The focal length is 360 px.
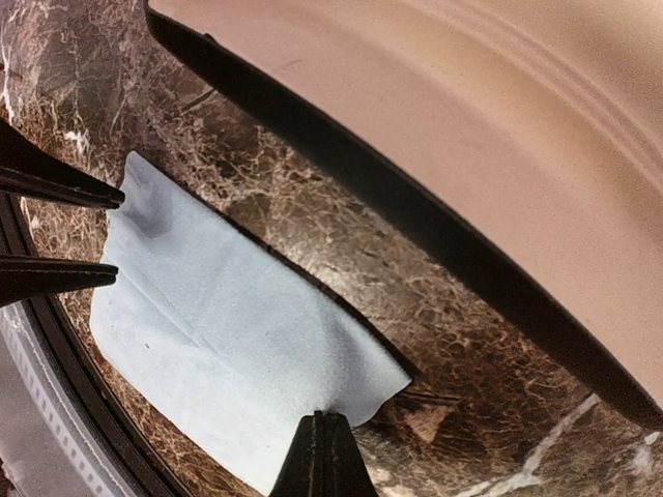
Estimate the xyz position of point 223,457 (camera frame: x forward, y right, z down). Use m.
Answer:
(0.128, -0.041, 0.087)

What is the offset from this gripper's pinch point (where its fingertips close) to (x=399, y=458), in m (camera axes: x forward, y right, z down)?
(0.006, 0.025, 0.016)

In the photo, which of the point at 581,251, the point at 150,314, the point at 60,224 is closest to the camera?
the point at 581,251

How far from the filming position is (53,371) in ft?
0.598

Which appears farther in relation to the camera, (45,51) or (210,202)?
(45,51)

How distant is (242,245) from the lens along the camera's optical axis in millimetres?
113

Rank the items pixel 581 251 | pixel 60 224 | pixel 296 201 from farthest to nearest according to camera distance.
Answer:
pixel 60 224, pixel 296 201, pixel 581 251

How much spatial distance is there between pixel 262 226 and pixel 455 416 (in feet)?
0.273

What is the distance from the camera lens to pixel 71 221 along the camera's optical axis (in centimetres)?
15.5

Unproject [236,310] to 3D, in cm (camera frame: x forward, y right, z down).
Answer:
(11.6, -2.9, 2.0)

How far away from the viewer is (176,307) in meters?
0.128

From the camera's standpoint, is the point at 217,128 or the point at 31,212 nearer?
the point at 217,128

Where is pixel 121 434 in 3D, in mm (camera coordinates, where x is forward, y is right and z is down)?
(157, -111, 103)

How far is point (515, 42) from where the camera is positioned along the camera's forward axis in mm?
71

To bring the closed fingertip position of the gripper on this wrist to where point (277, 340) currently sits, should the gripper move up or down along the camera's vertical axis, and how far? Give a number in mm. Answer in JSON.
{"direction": "up", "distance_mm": 23}

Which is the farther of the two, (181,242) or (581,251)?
(181,242)

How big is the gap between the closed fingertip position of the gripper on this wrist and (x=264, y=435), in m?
0.037

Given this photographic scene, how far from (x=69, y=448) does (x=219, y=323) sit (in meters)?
0.204

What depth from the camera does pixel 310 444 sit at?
0.074 m

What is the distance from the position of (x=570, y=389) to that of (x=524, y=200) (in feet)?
0.184

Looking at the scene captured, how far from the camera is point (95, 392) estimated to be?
16.4cm

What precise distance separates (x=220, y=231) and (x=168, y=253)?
0.090 feet

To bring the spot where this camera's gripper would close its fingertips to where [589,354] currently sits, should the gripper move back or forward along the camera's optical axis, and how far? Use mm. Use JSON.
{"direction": "back", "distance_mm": 55}

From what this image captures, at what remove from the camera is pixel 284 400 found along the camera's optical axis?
0.370 ft

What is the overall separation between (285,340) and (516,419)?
0.076 meters

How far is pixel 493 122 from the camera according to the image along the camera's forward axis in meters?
0.080

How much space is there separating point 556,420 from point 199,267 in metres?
0.128
